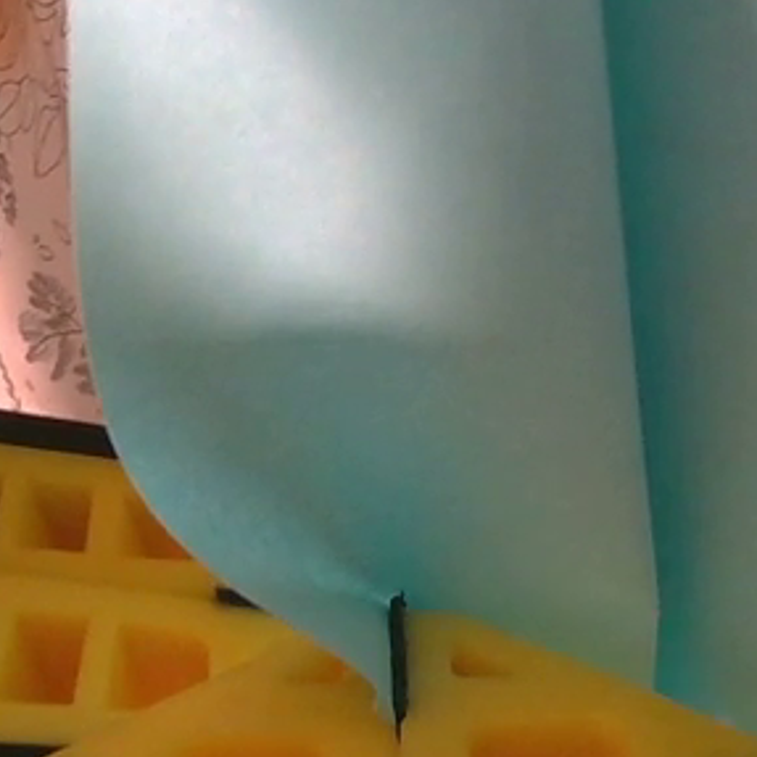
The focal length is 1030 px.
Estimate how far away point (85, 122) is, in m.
0.070
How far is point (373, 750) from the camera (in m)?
0.067
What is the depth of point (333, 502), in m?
0.079
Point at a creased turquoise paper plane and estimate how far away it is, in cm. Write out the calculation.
Location: (352, 246)
Edge pixels: (75, 188), (611, 137)
Size in pixels = √((611 - 75)² + (188 - 137)²) = 538 px
Physical size ≈ 3.7 cm
Distance from the camera = focal length · physical size / size in pixels = 1030 · 3.7 / 538 = 7.1 cm
